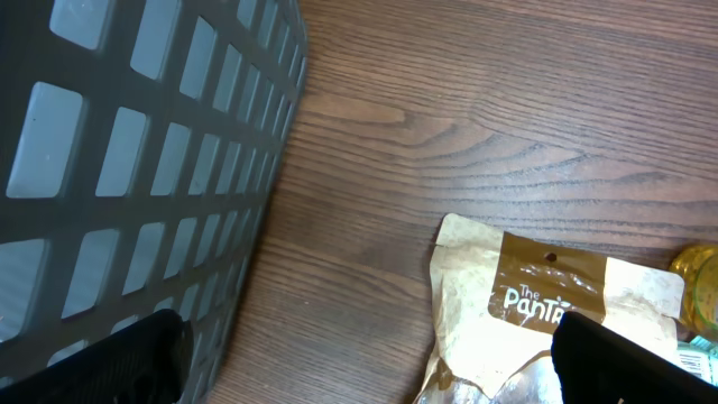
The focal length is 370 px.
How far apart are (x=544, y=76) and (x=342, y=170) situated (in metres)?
0.163

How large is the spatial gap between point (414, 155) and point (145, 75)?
0.652 feet

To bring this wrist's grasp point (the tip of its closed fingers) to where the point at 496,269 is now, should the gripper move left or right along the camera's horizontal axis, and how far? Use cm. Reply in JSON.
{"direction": "right", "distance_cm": 9.2}

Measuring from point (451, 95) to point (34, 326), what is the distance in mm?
260

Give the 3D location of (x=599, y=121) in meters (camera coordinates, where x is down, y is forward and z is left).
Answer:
(-0.058, 0.257, -0.170)

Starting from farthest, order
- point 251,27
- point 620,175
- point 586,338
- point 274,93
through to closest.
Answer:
point 620,175, point 274,93, point 251,27, point 586,338

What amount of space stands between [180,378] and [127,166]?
0.065 m

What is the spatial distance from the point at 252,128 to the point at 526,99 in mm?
194

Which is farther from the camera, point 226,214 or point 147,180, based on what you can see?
point 226,214

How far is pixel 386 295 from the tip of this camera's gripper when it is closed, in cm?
19.0

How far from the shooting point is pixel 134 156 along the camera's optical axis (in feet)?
0.374

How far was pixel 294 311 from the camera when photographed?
0.955ft

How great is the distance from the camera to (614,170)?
25.6 cm

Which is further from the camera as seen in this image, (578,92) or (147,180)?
(578,92)

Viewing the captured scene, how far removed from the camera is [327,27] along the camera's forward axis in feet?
0.936

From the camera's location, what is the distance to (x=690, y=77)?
249mm

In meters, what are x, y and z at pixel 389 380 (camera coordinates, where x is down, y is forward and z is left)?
(0.137, 0.281, -0.023)

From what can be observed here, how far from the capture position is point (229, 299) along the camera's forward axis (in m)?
0.263

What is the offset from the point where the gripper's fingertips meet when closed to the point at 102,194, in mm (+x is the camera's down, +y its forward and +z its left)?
(-36, 11, 75)

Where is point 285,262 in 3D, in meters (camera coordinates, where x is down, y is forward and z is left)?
(0.047, 0.292, 0.060)

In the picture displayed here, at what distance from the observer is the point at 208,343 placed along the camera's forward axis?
0.246 metres

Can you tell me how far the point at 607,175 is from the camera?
257 mm

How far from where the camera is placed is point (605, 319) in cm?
22.8

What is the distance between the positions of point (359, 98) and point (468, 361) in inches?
7.99

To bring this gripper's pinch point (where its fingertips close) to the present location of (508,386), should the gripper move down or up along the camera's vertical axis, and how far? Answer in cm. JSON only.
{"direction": "down", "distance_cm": 8.3}

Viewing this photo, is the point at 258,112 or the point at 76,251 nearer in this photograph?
the point at 76,251

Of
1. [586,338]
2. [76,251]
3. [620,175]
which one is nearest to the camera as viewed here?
[586,338]
